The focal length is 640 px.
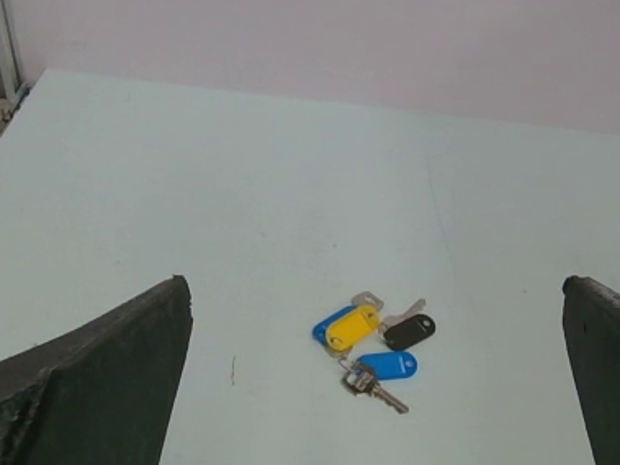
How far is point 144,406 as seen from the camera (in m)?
0.126

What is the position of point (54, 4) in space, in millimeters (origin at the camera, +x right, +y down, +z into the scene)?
(-264, -238, 690)

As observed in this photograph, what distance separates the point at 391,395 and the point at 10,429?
40.7 cm

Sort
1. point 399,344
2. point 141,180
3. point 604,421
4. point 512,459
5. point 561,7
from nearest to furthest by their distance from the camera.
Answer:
point 604,421, point 512,459, point 399,344, point 141,180, point 561,7

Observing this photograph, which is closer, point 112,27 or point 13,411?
point 13,411

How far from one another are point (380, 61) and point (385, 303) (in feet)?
1.030

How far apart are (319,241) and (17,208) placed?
0.260 m

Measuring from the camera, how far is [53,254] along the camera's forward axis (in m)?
0.540

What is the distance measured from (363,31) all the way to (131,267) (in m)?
0.358

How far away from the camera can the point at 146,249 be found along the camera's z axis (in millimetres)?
555

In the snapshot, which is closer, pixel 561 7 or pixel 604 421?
pixel 604 421

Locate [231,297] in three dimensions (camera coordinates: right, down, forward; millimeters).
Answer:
(-62, 52, 525)

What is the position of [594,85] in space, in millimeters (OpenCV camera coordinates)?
(340, -176, 728)

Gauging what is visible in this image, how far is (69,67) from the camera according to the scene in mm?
738

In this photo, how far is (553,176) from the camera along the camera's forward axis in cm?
69.3

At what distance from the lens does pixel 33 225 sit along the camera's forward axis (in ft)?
1.846

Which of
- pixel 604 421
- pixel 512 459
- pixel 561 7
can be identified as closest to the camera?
pixel 604 421

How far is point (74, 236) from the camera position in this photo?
0.558 meters

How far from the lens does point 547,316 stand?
54.0 cm

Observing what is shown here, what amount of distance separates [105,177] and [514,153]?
43.8 centimetres

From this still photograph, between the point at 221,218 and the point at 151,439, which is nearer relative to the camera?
the point at 151,439

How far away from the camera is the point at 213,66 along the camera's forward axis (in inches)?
28.77

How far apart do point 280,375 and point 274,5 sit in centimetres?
40.3
